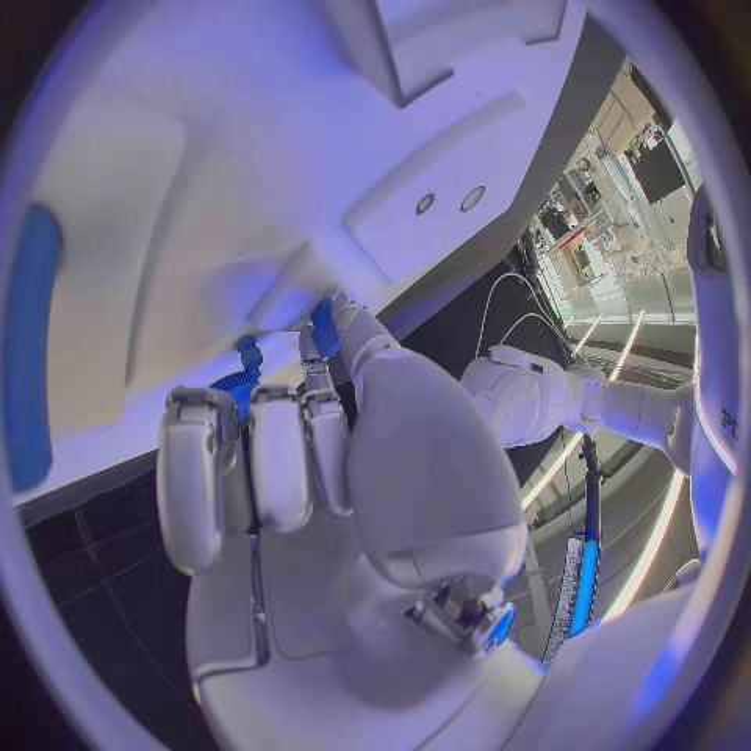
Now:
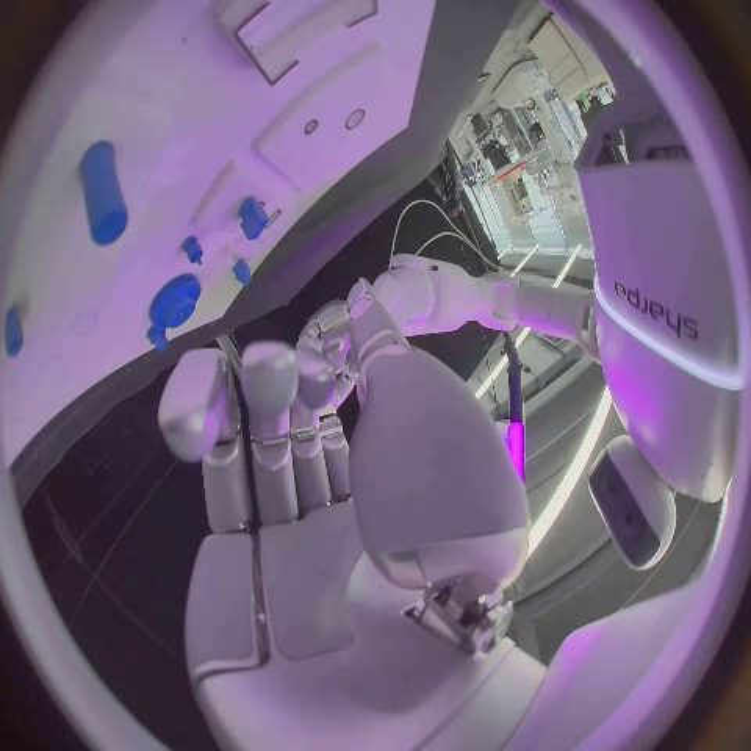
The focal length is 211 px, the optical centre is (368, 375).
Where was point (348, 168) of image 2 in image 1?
[444, 255]
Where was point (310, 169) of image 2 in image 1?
[408, 258]
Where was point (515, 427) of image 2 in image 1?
[591, 545]
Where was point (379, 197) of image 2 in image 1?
[460, 282]
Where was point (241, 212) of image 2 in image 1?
[316, 310]
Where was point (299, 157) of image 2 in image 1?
[400, 242]
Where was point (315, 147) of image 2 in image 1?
[420, 231]
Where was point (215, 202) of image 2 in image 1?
[278, 298]
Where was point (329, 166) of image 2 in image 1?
[427, 254]
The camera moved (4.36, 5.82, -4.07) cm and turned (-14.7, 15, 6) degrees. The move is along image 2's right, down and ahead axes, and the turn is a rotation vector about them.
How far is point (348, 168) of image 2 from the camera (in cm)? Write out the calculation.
Same point in image 1: (444, 255)
Lens distortion: too large to triangulate
Estimated depth ≈ 22.9 cm
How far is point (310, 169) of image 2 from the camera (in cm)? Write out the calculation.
Same point in image 1: (408, 258)
Lens distortion: too large to triangulate
Estimated depth ≈ 17.6 cm
